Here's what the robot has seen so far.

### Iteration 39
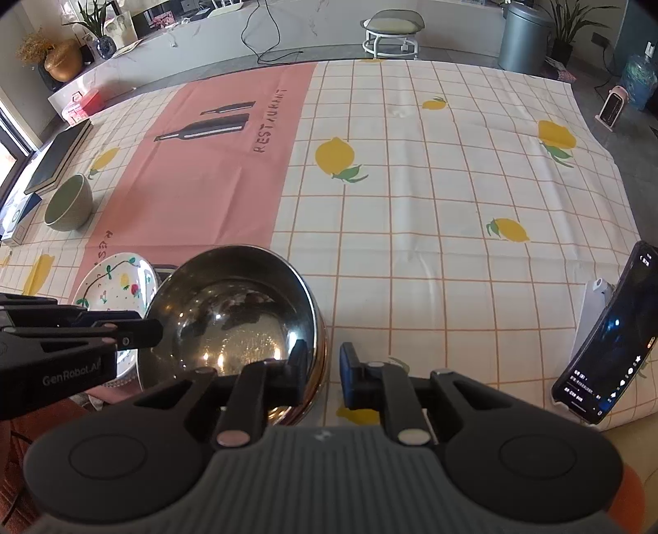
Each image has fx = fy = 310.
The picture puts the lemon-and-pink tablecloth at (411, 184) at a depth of 326 millimetres.
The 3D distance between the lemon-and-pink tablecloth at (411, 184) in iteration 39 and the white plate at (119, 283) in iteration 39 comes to 345 millimetres.

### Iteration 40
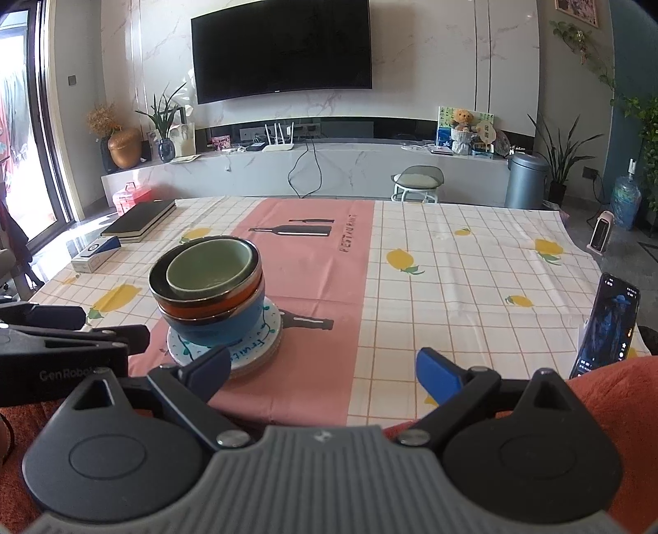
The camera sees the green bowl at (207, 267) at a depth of 353 millimetres.
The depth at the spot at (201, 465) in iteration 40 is 46 millimetres.
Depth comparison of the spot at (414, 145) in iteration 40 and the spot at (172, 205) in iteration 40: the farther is the spot at (414, 145) in iteration 40.
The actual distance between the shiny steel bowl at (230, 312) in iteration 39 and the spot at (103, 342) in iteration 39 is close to 86 millimetres.
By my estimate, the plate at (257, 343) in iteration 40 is 348 millimetres from the camera.
